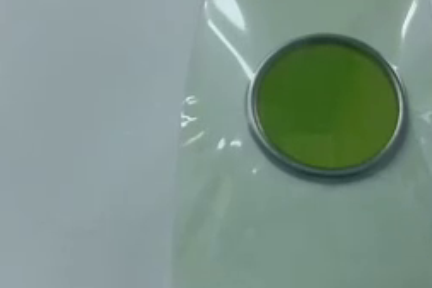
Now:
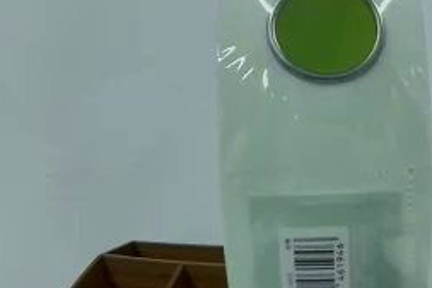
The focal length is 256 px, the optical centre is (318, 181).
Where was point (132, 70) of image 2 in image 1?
[127, 126]
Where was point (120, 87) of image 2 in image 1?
[114, 143]
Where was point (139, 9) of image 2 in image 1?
[137, 65]
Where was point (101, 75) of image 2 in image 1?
[97, 129]
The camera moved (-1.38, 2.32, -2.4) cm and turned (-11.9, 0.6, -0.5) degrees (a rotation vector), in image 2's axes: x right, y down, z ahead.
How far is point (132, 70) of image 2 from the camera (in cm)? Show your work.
In image 1: (127, 126)
Lens distortion: too large to triangulate
Depth by eye ≈ 44.6 cm
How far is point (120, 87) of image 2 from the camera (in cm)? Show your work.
In image 1: (114, 143)
Lens distortion: too large to triangulate
Depth by eye ≈ 44.5 cm
